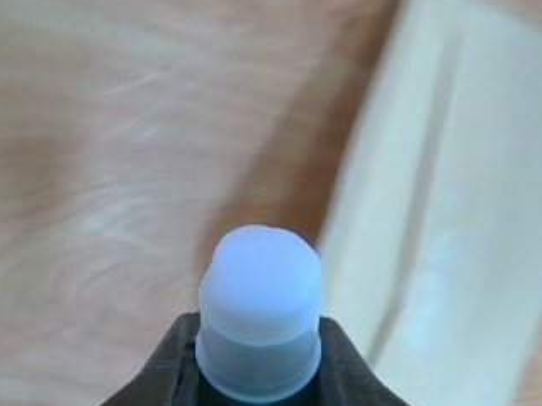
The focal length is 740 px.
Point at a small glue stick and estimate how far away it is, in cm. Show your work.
Location: (260, 291)
Endpoints: (203, 384), (312, 388)
Size in the image = sqrt((312 - 203)**2 + (388 - 384)**2) = 109 px
Physical size ~ 1.6 cm
Depth = focal length * physical size / size in the image = 740 * 1.6 / 109 = 10.9 cm
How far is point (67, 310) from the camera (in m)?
0.222
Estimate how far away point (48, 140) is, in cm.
20.5
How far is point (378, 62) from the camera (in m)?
0.245
